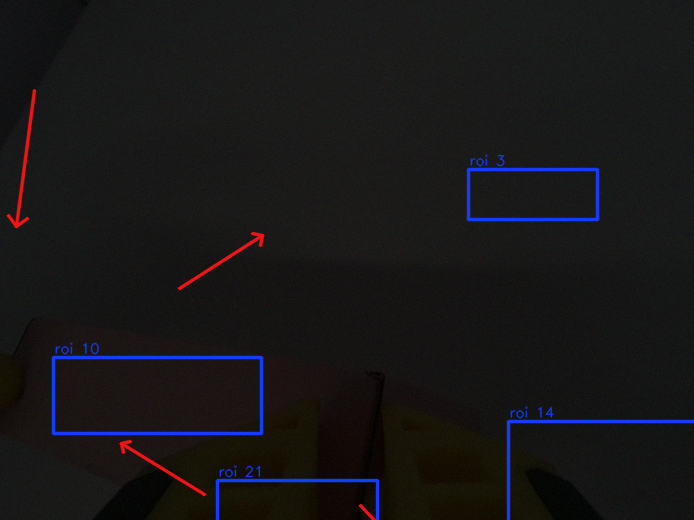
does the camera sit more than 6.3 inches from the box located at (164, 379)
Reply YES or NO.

NO

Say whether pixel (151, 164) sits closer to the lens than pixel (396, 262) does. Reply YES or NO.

NO

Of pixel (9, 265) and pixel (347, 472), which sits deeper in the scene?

pixel (9, 265)

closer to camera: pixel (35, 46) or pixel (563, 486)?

pixel (563, 486)

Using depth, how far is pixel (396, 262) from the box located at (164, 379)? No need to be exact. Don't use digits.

five inches

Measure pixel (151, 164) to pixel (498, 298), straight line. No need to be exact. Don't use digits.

twelve inches

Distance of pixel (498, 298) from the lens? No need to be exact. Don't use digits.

seven inches

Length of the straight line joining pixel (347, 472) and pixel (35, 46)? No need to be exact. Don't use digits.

thirty inches

